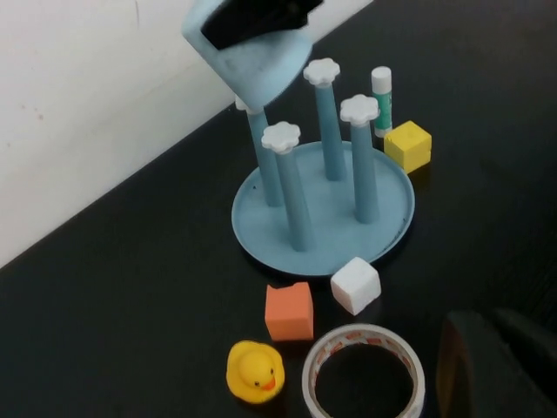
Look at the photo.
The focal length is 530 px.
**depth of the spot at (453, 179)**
About 567 millimeters.

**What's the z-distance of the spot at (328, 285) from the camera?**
About 493 millimeters.

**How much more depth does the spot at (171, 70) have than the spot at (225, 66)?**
About 252 millimeters.

